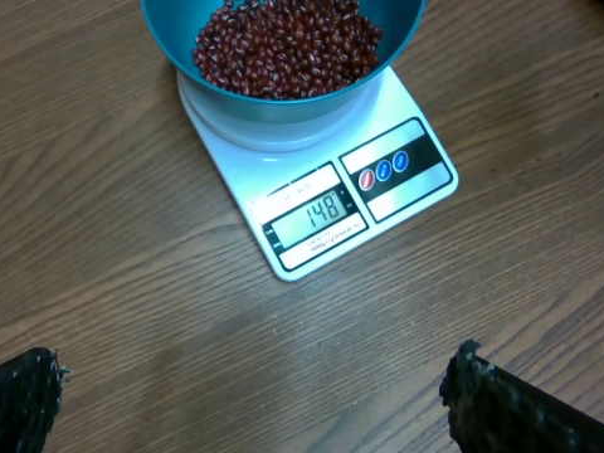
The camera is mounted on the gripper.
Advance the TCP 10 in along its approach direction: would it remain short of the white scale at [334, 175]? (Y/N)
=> N
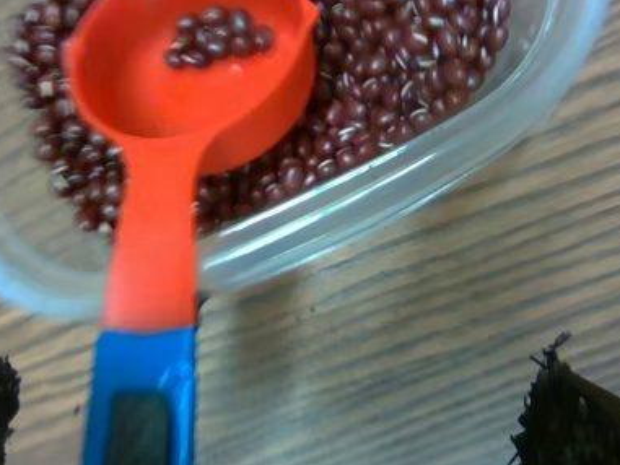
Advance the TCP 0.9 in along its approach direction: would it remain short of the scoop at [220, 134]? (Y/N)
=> Y
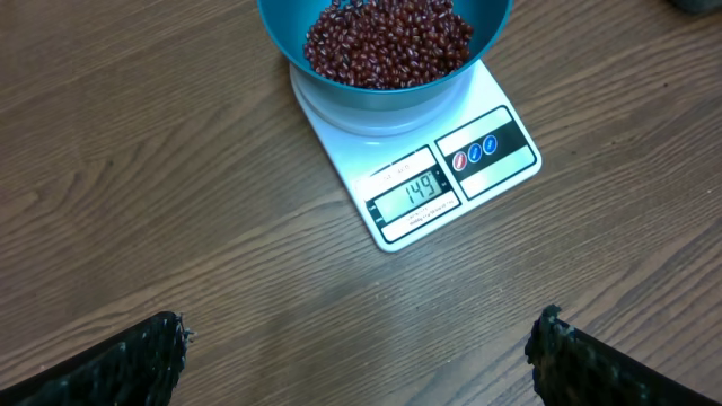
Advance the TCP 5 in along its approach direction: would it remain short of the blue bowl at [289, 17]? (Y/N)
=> Y
